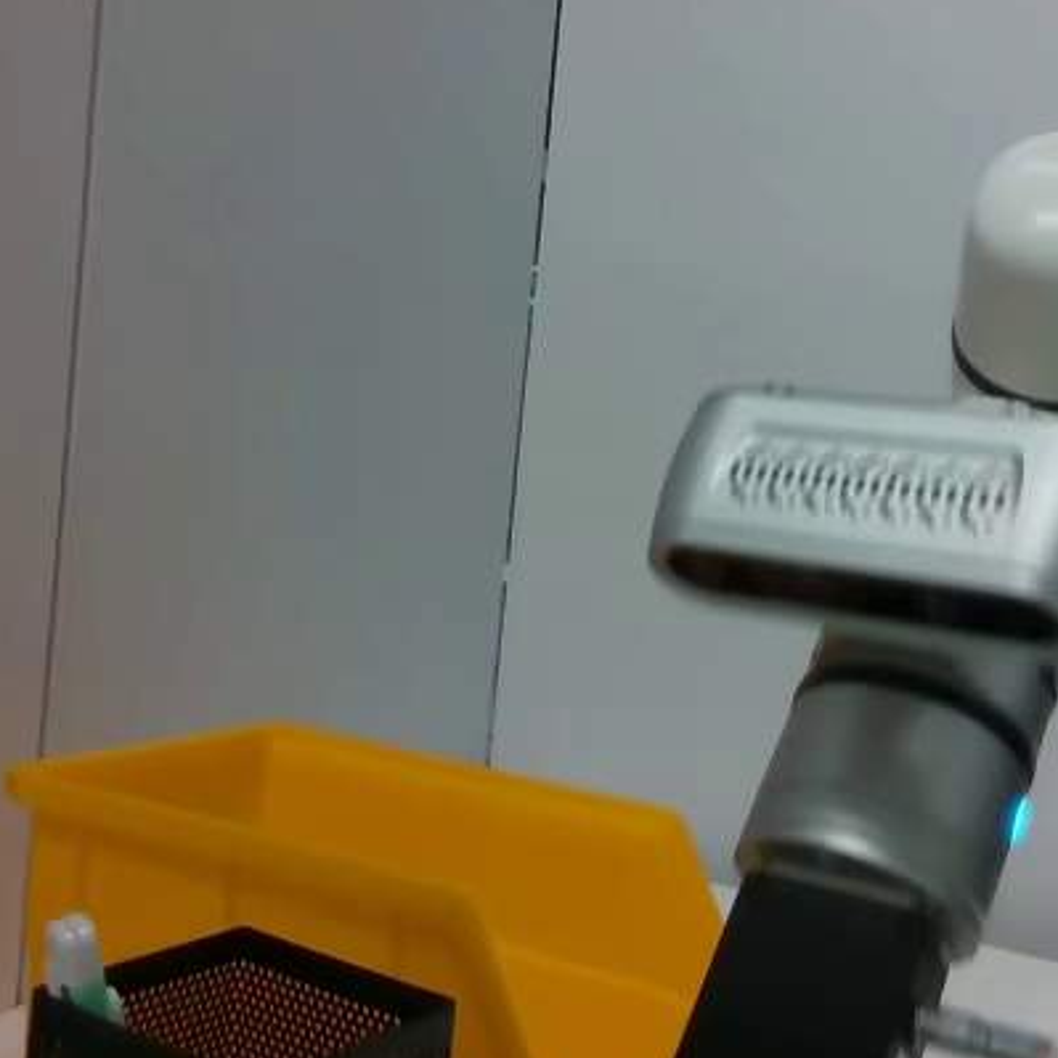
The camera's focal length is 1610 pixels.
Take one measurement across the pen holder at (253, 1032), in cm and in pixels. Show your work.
True span ≈ 9.6 cm
Opposite edges: (30, 1030), (452, 1030)
Span in pixels = 452 − 30 = 422 px
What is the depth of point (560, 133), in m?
0.983
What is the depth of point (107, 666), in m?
0.674
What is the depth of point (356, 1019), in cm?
40.5
